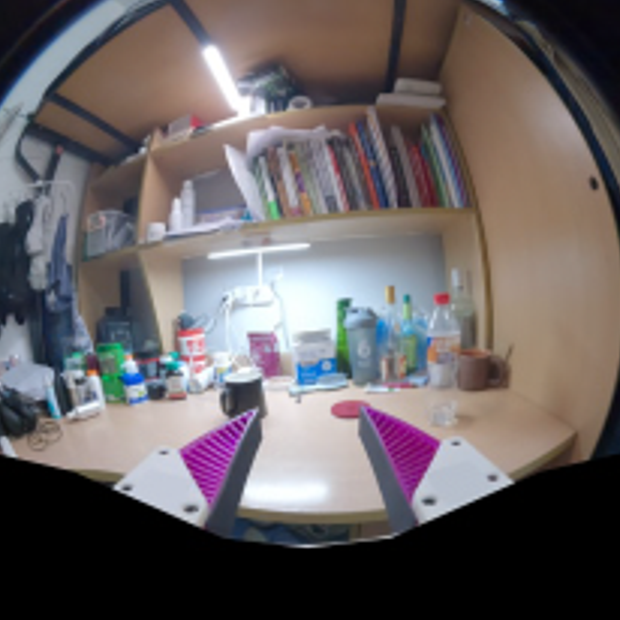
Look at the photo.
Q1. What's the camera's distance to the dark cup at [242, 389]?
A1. around 21.3 in

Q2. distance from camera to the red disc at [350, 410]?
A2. around 22.1 in

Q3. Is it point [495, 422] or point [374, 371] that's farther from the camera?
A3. point [374, 371]

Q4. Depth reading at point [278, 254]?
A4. around 41.0 in

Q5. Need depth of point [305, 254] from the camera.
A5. around 40.5 in

